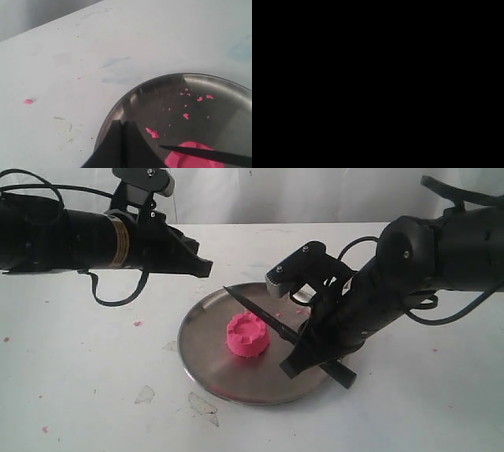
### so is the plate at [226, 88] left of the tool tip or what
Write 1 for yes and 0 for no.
0

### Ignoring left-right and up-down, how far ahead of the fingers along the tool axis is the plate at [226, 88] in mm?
192 millimetres

